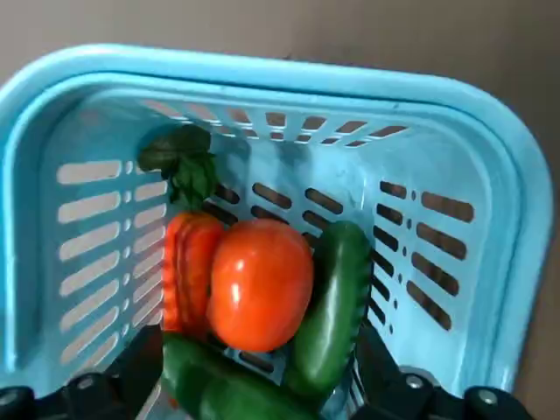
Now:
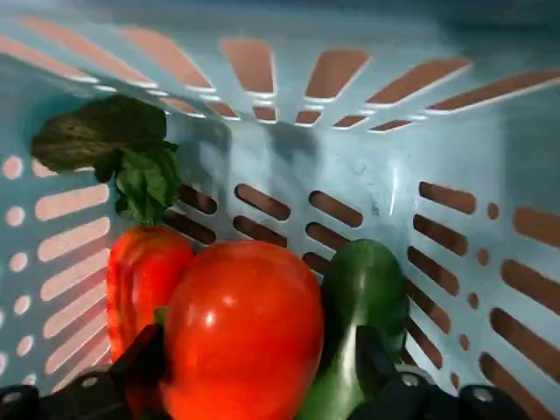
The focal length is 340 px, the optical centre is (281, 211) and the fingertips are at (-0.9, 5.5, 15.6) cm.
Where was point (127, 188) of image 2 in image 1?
[180, 184]
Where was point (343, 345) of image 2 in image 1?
[328, 291]
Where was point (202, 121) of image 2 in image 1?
[232, 138]
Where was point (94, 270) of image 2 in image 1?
[158, 239]
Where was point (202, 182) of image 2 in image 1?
[228, 181]
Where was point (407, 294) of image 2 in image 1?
[372, 258]
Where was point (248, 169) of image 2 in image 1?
[262, 172]
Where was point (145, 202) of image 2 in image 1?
[192, 194]
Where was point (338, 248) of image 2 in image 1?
[324, 229]
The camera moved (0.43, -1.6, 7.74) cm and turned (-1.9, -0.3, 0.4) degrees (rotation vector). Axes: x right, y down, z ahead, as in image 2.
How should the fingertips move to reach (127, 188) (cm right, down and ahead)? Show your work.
Same point in image 1: (180, 184)
Lens distortion: small
Corrected for the turn = (180, 184) rotated by (1.9, 0.3, -0.4) degrees = (181, 173)
Disparity in x = 181 - 127 = 54 px
Pixels from centre = 181 - 281 = -100 px
Depth = (focal length * move right - pixels from centre * move ahead) / disparity = (340 * 0.43 - (-100) * 7.74) / 54 = (146.2 - (-774)) / 54 = 920.2 / 54 = 17.0 cm
Right of the camera = (x - centre x) * depth / focal length = (127 - 281) * 17.0 / 340 = -7.7 cm
Down from the camera = (y - centre y) * depth / focal length = (188 - 211) * 17.0 / 340 = -1.1 cm
From the fingertips = (right, down, depth) - fingertips = (-7.7, -1.1, 17.0) - (-0.9, 5.5, 15.6) = (-6.8, -6.6, 1.4) cm
If I closed now, would that point be between the fingertips? no
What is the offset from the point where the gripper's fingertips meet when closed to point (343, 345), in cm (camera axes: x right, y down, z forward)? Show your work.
Same point in image 1: (328, 291)
Lens distortion: small
Corrected for the turn = (328, 291) rotated by (1.9, 0.3, -0.4) degrees = (330, 279)
Disparity in y = 279 - 345 = -66 px
Pixels from centre = 279 - 211 = 68 px
Depth = (focal length * move down - pixels from centre * move ahead) / disparity = (340 * (-1.6) - 68 * 7.74) / (-66) = (-544 - 526.32) / (-66) = -1070.32 / (-66) = 16.2 cm
Right of the camera = (x - centre x) * depth / focal length = (343 - 281) * 16.2 / 340 = 3.0 cm
Down from the camera = (y - centre y) * depth / focal length = (345 - 211) * 16.2 / 340 = 6.4 cm
From the fingertips = (right, down, depth) - fingertips = (3.0, 6.4, 16.2) - (-0.9, 5.5, 15.6) = (3.9, 0.9, 0.6) cm
If I closed now, would that point be between the fingertips? maybe
